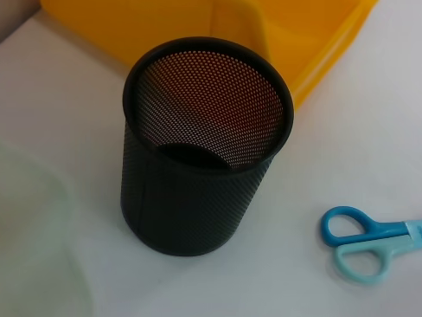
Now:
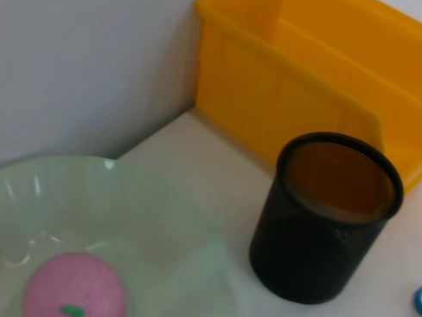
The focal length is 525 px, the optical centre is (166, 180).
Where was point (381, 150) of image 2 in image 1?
[264, 54]
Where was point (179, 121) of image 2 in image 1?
[21, 32]
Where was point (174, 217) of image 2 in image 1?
[6, 178]
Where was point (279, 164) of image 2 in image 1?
[127, 94]
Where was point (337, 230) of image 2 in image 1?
[209, 179]
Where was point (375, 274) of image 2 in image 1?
[275, 202]
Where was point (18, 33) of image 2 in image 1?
out of view
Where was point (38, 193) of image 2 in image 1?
out of view
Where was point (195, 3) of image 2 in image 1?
out of view
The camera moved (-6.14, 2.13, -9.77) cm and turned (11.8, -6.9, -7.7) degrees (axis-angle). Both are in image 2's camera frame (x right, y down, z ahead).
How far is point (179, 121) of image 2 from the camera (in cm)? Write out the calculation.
Same point in image 1: (21, 32)
Lens distortion: small
Corrected for the turn = (21, 32) rotated by (-11.8, 6.9, 7.7) degrees = (104, 133)
Disparity in x = 104 - 179 = -75 px
Pixels from centre = 104 - 166 = -62 px
Depth = (focal length * move right - pixels from centre * move ahead) / disparity = (525 * (-6.14) - (-62) * (-9.77)) / (-75) = (-3223.5 - 605.74) / (-75) = -3829.24 / (-75) = 51.1 cm
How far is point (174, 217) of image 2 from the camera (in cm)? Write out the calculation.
Same point in image 1: (6, 178)
Lens distortion: small
Corrected for the turn = (6, 178) rotated by (-11.8, 6.9, 7.7) degrees = (65, 269)
Disparity in x = 65 - 174 = -109 px
Pixels from centre = 65 - 166 = -101 px
Depth = (focal length * move right - pixels from centre * move ahead) / disparity = (525 * (-6.14) - (-101) * (-9.77)) / (-109) = (-3223.5 - 986.77) / (-109) = -4210.27 / (-109) = 38.6 cm
